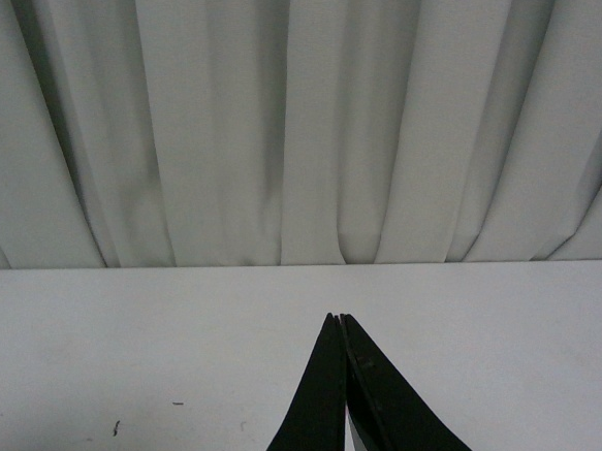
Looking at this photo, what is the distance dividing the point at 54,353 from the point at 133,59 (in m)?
0.318

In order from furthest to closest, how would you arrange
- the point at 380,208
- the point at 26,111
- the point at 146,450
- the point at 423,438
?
the point at 380,208
the point at 26,111
the point at 146,450
the point at 423,438

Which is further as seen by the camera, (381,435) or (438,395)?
(438,395)

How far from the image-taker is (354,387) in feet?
0.255

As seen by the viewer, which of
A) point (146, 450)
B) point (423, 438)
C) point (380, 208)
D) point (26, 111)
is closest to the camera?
point (423, 438)

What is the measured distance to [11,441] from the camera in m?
0.341

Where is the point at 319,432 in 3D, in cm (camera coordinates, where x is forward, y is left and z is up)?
(6.2, -0.3, -3.2)

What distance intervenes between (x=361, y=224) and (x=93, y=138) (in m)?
0.327

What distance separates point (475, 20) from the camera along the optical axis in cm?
37.9

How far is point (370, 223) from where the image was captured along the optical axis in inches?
20.67

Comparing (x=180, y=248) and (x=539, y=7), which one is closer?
(x=539, y=7)

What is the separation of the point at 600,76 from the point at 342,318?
46.5cm

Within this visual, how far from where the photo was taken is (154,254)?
1.782 ft

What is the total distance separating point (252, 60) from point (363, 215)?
226 mm

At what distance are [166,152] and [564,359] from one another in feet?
1.551

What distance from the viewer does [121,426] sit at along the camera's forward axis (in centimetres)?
35.5

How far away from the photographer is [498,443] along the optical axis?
1.151ft

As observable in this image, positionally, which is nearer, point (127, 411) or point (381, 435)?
point (381, 435)

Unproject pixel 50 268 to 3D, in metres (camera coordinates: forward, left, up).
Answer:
(0.547, 0.342, -0.059)

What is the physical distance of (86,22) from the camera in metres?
0.379

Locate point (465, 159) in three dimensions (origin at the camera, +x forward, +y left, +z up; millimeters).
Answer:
(459, -181, 73)

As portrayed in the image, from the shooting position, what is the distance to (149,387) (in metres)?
0.390

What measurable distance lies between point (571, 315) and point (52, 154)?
0.625 m
